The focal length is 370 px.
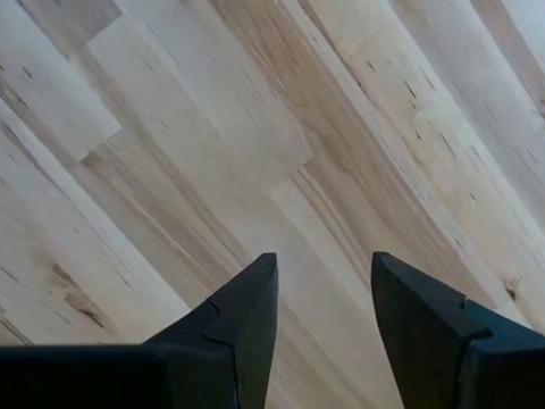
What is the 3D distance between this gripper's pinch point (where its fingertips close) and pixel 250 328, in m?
0.05

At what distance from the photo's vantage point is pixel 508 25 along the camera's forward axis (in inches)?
9.09

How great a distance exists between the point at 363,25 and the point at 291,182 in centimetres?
10.9

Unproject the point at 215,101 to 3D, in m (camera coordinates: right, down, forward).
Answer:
(-0.035, -0.064, 0.231)

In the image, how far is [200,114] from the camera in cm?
23.2

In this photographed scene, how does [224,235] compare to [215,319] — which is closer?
[215,319]

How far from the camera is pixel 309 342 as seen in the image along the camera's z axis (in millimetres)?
254

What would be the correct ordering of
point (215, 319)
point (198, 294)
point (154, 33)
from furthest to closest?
point (198, 294)
point (154, 33)
point (215, 319)

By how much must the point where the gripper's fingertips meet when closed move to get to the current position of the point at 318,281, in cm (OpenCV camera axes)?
(1.4, 3.3, 14.1)

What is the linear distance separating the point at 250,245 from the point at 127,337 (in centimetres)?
10.2

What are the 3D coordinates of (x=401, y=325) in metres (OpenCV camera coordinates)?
(0.029, 0.027, 0.082)

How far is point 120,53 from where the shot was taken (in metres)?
0.23

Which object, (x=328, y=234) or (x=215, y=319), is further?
(x=328, y=234)

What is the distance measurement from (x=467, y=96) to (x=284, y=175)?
0.13 meters

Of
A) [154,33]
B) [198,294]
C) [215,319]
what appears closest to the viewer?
[215,319]

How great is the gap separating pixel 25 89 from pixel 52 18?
44mm

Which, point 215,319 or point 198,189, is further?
point 198,189

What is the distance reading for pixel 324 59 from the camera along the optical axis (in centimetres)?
23.0

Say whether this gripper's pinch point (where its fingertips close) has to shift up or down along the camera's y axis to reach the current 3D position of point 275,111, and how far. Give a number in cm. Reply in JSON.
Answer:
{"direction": "up", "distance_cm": 7.7}

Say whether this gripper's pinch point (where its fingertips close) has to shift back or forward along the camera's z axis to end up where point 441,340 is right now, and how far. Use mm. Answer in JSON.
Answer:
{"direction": "back", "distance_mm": 44}

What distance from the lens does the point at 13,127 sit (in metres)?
0.23

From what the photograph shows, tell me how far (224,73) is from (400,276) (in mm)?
184

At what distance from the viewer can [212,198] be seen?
23.9 centimetres

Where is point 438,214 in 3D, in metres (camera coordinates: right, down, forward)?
(0.114, 0.007, 0.246)

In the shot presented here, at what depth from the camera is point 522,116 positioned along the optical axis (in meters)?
0.24

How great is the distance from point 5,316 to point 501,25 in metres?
0.37

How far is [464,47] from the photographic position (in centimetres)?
23.2
